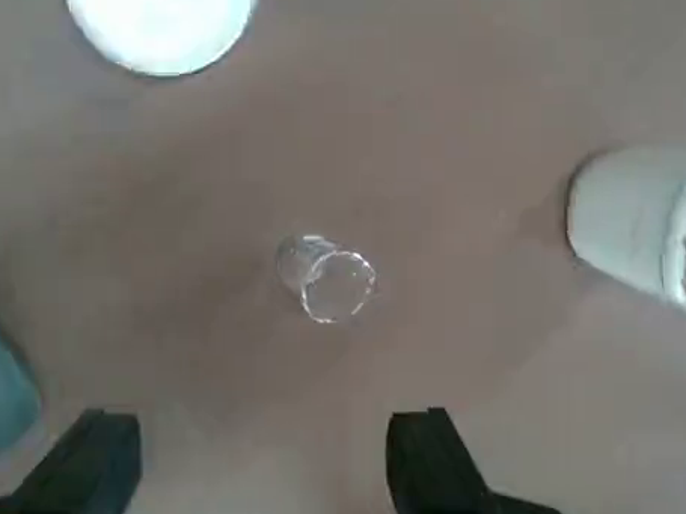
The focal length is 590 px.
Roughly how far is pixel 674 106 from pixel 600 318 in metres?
0.249

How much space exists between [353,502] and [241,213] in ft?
1.114

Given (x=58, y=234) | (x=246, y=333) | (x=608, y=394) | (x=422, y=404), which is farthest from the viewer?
(x=608, y=394)

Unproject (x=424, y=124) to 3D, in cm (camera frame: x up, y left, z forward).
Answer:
(11.9, -7.2, 52.3)

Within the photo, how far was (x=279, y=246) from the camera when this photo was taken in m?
0.497

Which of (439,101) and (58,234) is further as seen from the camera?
(439,101)

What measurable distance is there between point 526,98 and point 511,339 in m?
0.255

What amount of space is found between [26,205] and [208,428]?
0.247 metres

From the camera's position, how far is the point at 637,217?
1.777ft

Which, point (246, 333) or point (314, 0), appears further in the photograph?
point (246, 333)

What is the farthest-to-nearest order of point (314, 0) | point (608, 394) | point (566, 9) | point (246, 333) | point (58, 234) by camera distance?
point (608, 394), point (566, 9), point (246, 333), point (314, 0), point (58, 234)

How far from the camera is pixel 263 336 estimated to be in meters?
0.515

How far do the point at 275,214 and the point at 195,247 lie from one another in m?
0.072

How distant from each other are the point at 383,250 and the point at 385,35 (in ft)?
0.621

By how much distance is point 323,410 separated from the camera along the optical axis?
22.31 inches

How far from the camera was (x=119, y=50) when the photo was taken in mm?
362

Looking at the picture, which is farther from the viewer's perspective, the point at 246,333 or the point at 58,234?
the point at 246,333

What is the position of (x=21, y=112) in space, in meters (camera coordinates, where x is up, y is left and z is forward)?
(0.100, 0.222, 0.384)

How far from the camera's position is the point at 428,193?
1.793 feet

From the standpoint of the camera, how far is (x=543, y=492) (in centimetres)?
74.8

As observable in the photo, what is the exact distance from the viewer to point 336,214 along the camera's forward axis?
51.2 centimetres

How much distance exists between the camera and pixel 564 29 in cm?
55.9

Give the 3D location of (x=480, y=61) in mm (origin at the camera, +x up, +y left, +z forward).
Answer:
(177, -123, 529)
